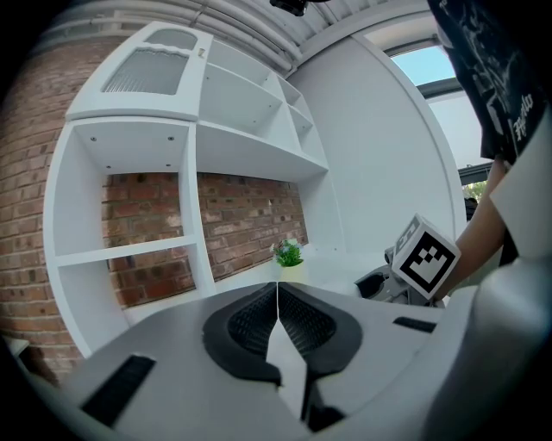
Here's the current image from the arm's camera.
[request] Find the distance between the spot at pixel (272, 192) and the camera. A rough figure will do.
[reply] It's 32in away.
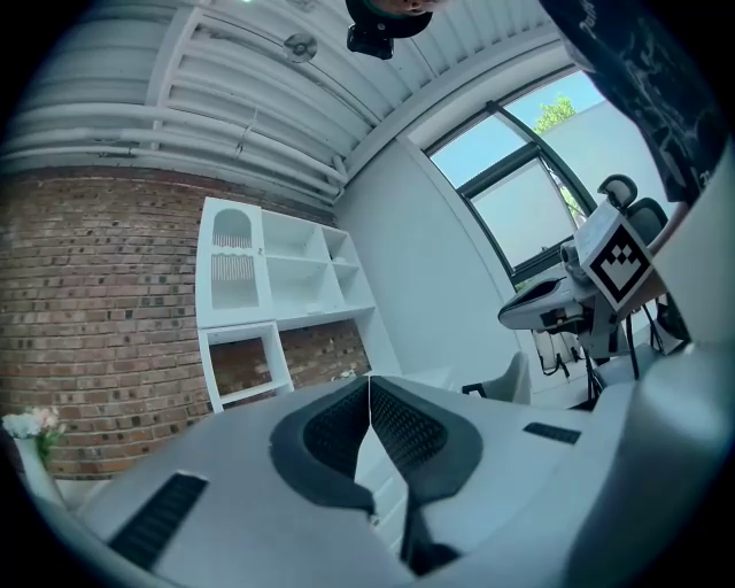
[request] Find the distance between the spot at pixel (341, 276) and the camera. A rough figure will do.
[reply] It's 51in away.
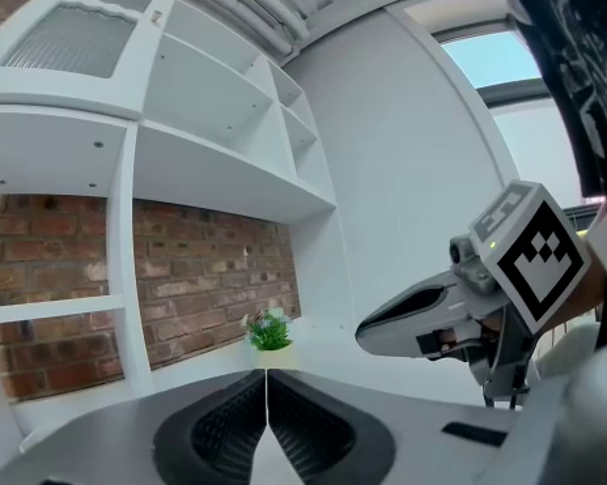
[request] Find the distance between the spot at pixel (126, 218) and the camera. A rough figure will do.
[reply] It's 7in away.
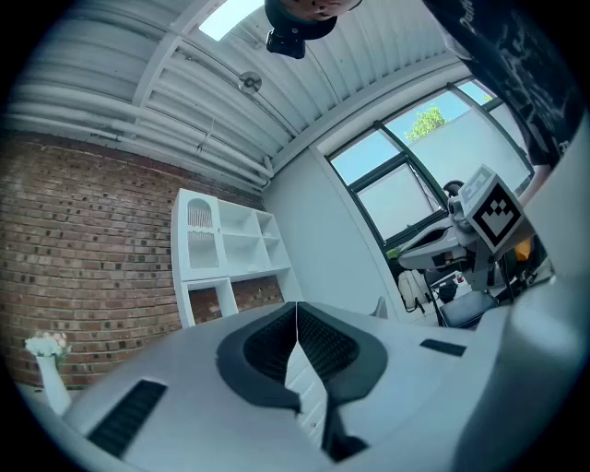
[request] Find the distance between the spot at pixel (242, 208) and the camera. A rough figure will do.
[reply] It's 50in away.
